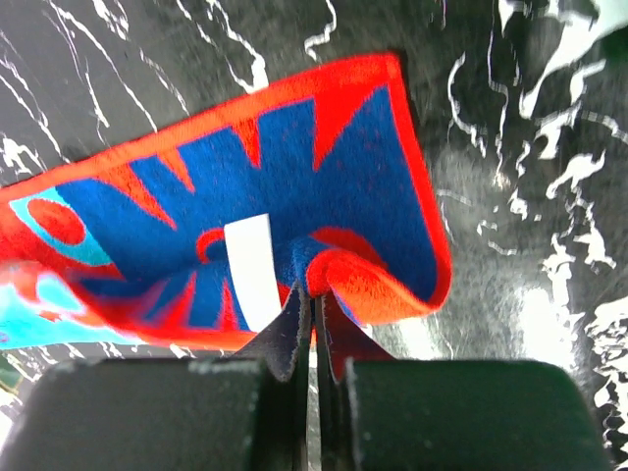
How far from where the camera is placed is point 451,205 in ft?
0.581

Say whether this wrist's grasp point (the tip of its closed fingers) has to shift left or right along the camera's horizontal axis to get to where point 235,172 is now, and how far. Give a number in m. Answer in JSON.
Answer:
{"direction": "left", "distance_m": 0.042}

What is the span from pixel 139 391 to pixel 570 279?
19.9 cm

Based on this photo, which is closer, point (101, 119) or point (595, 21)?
point (595, 21)

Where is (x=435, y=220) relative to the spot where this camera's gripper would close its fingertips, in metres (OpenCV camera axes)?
(0.057, -0.029, 0.033)

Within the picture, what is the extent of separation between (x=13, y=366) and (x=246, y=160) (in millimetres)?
496

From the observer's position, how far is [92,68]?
194mm

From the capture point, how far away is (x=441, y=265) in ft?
0.629

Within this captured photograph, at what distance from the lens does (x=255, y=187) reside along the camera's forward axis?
20.4 cm

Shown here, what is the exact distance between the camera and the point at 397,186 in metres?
0.178

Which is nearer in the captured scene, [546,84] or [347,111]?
[546,84]

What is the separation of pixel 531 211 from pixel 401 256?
0.062 metres

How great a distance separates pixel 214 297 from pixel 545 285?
181mm

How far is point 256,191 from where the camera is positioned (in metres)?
0.206

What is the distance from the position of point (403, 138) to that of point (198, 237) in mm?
140

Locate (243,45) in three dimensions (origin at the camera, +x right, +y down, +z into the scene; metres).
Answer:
(-0.032, -0.084, 0.164)

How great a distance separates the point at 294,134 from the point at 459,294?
119 mm

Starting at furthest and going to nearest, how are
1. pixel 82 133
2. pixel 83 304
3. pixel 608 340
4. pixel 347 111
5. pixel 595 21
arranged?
pixel 83 304
pixel 82 133
pixel 608 340
pixel 347 111
pixel 595 21

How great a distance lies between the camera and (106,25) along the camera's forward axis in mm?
178

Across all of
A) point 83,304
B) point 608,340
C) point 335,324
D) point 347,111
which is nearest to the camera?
point 335,324

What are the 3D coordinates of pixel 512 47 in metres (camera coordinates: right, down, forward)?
(0.069, -0.068, 0.135)

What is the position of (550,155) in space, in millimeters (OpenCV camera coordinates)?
(93, -33, 151)

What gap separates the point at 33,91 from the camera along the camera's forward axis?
0.216m

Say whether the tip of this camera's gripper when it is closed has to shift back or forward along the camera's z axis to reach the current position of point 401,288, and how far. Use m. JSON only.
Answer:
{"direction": "forward", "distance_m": 0.037}

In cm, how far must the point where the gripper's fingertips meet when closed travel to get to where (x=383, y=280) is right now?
4.5

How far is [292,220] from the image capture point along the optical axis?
0.208 meters

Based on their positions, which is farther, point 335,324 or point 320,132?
point 320,132
